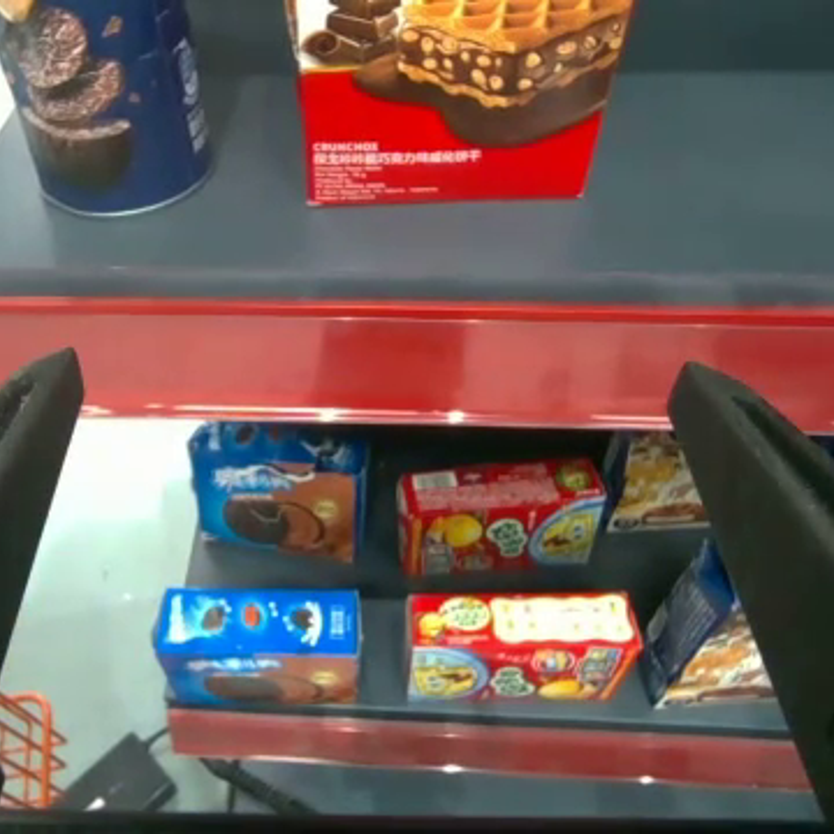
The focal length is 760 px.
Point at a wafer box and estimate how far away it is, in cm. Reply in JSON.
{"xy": [450, 84], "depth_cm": 21.9}
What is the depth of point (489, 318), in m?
0.223
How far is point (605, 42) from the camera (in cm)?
21.0
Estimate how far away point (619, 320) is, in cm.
22.2
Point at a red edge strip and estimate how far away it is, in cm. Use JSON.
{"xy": [529, 751], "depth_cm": 50.1}
